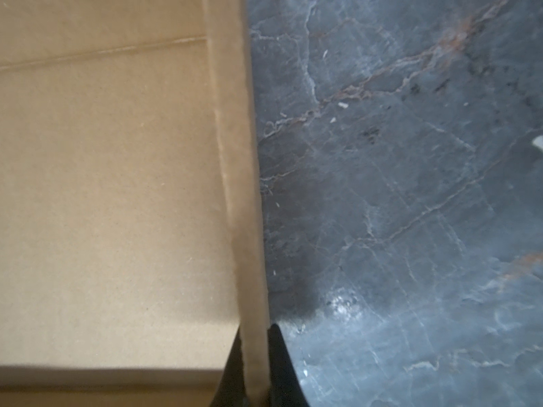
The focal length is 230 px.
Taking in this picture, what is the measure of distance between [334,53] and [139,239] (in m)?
0.119

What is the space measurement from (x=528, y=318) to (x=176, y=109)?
18.5 cm

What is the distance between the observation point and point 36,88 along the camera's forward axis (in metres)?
0.096

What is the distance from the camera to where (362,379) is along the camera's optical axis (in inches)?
4.71

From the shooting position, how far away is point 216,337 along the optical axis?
0.112m

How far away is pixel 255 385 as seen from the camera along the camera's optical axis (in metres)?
0.070

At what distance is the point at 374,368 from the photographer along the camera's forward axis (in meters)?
0.119

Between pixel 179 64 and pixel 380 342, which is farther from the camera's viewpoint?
pixel 380 342

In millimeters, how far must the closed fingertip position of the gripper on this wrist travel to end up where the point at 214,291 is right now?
29

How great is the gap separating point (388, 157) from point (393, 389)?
110 millimetres

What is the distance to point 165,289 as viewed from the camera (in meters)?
0.109

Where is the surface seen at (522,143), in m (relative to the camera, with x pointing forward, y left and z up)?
(0.105, -0.108, 0.024)

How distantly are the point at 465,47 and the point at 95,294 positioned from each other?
0.199 metres

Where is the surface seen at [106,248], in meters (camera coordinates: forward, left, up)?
(0.106, 0.079, -0.020)

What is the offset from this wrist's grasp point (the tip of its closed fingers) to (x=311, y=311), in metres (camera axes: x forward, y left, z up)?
(0.022, -0.026, 0.000)

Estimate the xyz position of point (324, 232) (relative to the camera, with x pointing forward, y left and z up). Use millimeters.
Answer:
(111, -25, -13)

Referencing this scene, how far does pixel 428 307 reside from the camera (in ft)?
0.375

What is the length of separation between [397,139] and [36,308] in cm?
19.4

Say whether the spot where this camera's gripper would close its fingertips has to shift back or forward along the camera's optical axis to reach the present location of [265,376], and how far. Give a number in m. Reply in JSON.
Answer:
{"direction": "back", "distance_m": 0.023}

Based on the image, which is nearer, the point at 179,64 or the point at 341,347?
the point at 179,64

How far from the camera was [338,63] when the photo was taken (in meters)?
0.102

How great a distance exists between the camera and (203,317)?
111 mm

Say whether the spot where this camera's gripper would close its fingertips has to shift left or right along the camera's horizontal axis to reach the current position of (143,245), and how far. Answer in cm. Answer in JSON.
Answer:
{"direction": "left", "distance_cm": 5.5}
